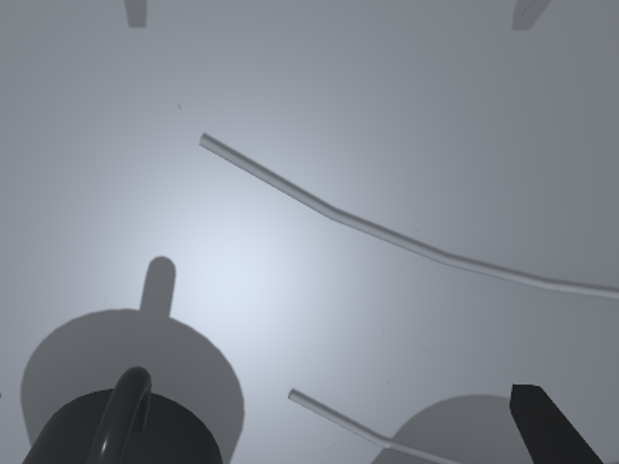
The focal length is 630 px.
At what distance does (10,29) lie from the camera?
21.7 centimetres

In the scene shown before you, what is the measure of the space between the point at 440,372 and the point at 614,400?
3.04 inches

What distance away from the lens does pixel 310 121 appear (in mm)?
230

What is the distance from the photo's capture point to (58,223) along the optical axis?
24.2 centimetres

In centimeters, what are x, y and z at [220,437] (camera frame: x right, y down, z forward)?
(-3.9, 9.0, 27.7)

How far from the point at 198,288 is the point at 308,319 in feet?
0.15

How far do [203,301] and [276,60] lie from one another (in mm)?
99

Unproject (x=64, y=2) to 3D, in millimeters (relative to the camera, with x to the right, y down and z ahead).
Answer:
(-83, -78, 215)

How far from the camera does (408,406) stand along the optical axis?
273mm

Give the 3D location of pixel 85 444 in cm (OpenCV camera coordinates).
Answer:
(-8.3, 7.9, 23.4)

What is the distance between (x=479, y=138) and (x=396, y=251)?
53mm

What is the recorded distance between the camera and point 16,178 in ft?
0.77

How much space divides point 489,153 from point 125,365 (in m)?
0.17

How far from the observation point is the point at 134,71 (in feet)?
0.73

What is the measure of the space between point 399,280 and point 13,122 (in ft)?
0.51

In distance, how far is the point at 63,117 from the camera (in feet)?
0.75

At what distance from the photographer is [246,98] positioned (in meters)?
0.23

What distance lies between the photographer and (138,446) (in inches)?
9.34
